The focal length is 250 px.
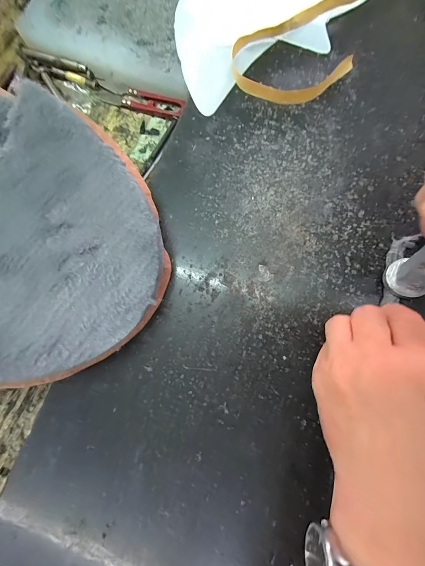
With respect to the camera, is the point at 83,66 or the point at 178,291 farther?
the point at 83,66

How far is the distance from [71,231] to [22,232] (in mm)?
35

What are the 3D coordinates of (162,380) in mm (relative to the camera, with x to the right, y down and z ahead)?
(-38, 74, 189)

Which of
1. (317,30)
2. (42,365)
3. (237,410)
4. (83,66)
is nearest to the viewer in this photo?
(42,365)

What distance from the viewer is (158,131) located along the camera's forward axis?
0.271m

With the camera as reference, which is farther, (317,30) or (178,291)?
(317,30)

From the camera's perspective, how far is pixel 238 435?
0.589ft

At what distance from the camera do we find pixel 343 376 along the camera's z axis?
131 mm

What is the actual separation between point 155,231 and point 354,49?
0.896 feet

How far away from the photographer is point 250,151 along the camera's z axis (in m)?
0.230

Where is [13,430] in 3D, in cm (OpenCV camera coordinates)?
(-17.0, 12.6, 21.4)

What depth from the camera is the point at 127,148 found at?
268 mm

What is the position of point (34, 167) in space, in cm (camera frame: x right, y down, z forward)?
(-13.4, -8.8, 18.9)

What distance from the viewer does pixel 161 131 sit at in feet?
0.888

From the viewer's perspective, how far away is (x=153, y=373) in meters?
0.191

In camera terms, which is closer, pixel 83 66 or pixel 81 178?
pixel 81 178

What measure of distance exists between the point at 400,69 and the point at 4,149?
35.7cm

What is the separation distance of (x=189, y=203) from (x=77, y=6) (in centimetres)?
26.1

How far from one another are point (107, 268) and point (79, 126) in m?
0.112

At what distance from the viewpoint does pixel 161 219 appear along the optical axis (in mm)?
218

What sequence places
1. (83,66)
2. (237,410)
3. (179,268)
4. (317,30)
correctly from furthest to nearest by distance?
(83,66) → (317,30) → (179,268) → (237,410)

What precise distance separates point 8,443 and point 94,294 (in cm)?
16.2

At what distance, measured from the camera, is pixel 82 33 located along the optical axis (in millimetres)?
261
